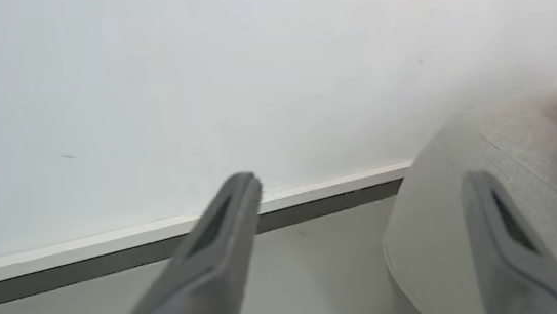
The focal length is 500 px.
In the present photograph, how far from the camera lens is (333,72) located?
2.239 feet

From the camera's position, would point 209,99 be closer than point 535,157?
No

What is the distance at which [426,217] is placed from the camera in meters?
0.532

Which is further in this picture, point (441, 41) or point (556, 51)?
point (556, 51)

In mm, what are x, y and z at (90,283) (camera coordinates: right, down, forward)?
(-238, 163, 682)

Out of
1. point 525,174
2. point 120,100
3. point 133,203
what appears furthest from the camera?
point 133,203

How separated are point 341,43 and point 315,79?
0.059 meters

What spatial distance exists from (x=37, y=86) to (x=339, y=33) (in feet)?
1.149

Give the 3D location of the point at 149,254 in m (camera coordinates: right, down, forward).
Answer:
(-0.170, 0.132, 0.706)

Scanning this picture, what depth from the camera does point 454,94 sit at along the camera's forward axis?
831 mm

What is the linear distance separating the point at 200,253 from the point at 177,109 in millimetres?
536

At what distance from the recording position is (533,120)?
484 millimetres

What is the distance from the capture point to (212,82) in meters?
0.608

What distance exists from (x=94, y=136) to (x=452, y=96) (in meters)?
0.565

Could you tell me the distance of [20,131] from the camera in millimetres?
540

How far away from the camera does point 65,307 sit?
64.9 centimetres

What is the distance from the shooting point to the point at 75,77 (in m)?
0.532

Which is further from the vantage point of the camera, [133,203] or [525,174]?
[133,203]

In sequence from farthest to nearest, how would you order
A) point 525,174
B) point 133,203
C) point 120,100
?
point 133,203 > point 120,100 > point 525,174

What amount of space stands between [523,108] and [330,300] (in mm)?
370

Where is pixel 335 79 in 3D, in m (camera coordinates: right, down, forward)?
(0.081, -0.108, 0.693)

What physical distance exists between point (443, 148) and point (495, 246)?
1.505 ft

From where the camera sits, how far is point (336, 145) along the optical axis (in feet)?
2.518
